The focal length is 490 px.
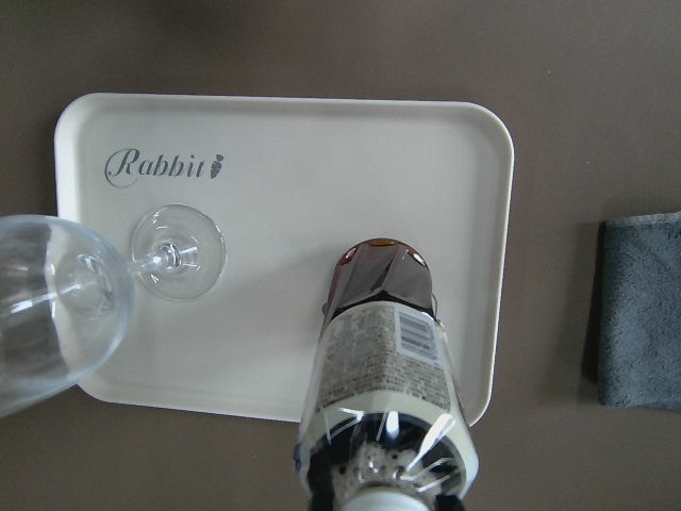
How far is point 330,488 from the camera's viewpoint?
121 mm

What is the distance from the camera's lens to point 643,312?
0.32m

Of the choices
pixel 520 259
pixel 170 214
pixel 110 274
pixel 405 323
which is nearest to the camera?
pixel 405 323

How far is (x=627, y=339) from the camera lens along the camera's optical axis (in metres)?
0.32

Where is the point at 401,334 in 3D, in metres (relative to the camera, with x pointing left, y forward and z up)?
(-0.021, 0.170, -0.028)

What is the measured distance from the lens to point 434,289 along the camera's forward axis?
13.29 inches

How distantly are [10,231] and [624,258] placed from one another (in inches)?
12.92

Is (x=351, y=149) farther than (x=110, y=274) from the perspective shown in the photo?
Yes

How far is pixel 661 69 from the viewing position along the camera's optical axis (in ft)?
0.98

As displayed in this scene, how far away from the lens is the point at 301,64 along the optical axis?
32.6 centimetres

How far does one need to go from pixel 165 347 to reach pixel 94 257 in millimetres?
170

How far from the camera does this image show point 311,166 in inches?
13.18

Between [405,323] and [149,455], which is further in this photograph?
[149,455]

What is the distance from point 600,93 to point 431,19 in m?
0.12

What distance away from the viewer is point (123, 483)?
0.39 m

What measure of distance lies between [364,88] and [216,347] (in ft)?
0.69

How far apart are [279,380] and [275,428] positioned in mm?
39

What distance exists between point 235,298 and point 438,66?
0.690ft

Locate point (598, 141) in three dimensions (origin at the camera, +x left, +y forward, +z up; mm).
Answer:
(-162, 311, 71)

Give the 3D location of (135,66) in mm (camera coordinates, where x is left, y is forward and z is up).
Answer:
(142, 339, 129)

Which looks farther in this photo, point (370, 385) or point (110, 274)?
point (110, 274)

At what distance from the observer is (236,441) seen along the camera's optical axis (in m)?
0.37

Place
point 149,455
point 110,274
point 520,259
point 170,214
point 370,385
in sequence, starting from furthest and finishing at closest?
point 149,455, point 170,214, point 520,259, point 110,274, point 370,385
